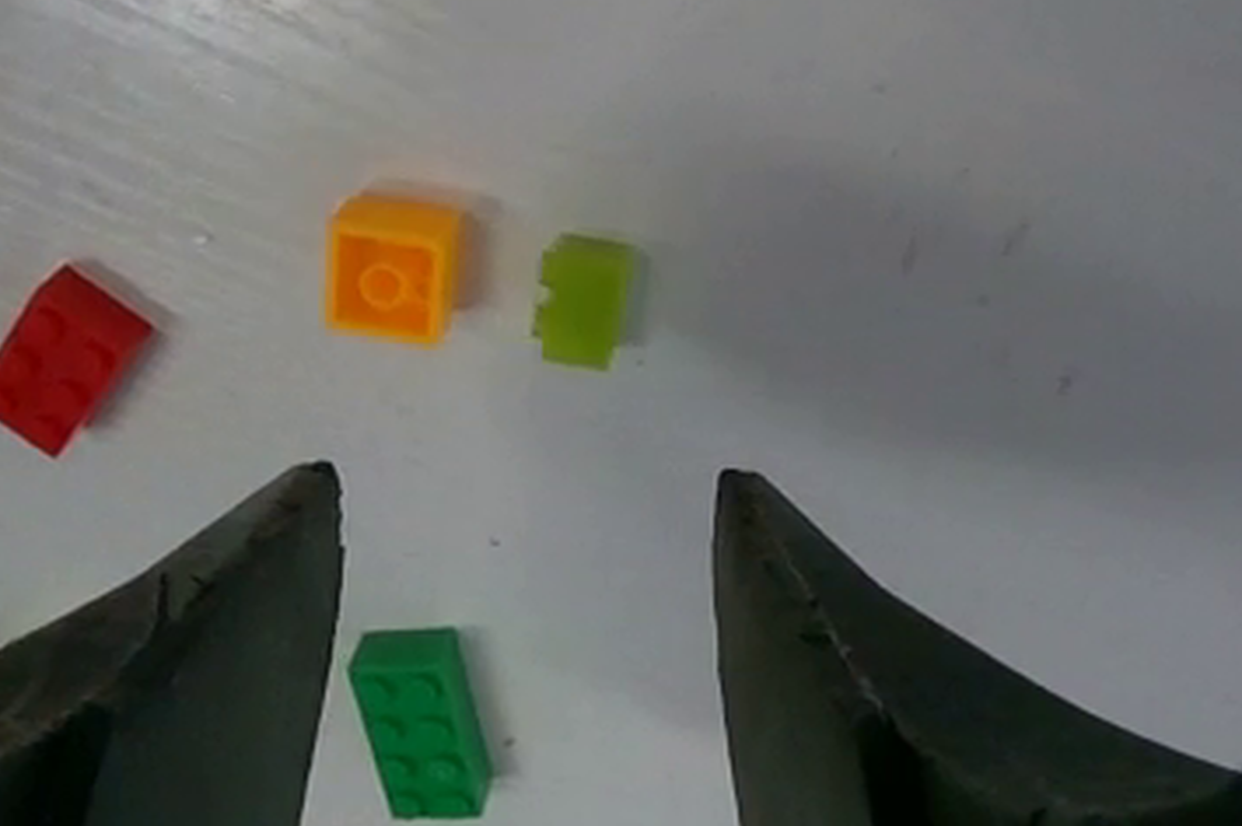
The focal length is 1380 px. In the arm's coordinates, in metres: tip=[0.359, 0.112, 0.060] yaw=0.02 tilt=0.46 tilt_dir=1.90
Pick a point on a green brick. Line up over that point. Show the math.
Green brick: at (421, 722)
Spot straight below the gripper: (578, 339)
Gap right in the image ≈ -0.024 m
Gap up in the image ≈ -0.068 m
Image right, in the arm's axes = (cos(yaw), sin(yaw)) = (cos(0.02), sin(0.02)) = (1.000, 0.020)
Image up, in the arm's axes = (-sin(yaw), cos(yaw)) = (-0.020, 1.000)
Move = gap right × image right + gap up × image up = -0.024 × (1.000, 0.020) + (-0.068) × (-0.020, 1.000) = (-0.023, -0.068) m
Goal = tip + move = (0.359, 0.112) + (-0.023, -0.068) = (0.336, 0.044) m
Length of the move = √((-0.023)² + (-0.068)²) = 0.072 m
Lined up before moving (within 0.02 m)? 0.072 ≥ 0.02, so no
